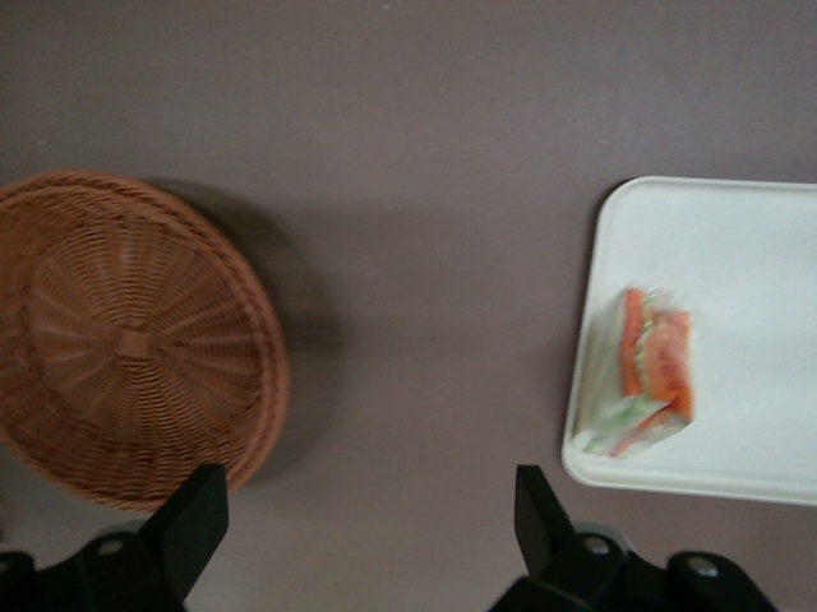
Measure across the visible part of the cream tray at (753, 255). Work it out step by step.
Real size ≈ 26.9 cm
Edge pixels: (688, 494), (705, 180)
Apparent size = √((705 − 688)² + (494 − 180)²) = 314 px
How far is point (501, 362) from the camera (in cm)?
42.2
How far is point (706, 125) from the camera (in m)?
0.356
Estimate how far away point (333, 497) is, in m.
0.477
